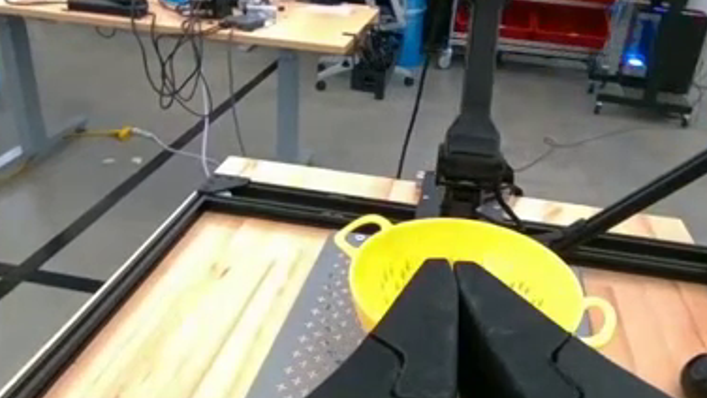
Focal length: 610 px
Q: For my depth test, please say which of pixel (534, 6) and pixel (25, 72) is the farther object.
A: pixel (534, 6)
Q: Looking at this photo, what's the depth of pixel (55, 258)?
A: about 2.21 meters
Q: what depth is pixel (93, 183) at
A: about 2.71 meters
